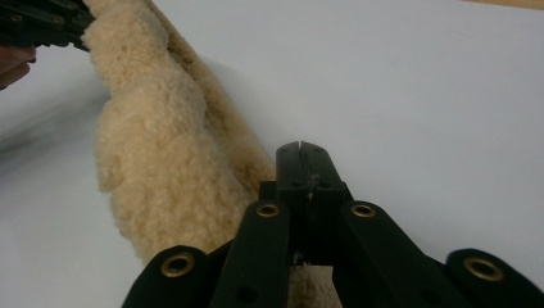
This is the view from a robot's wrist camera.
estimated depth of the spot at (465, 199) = 17 cm
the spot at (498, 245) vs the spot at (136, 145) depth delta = 4 cm
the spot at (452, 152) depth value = 19 cm
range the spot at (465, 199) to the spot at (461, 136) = 5 cm
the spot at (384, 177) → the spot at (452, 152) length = 5 cm
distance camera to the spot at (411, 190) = 18 cm
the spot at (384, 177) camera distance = 19 cm
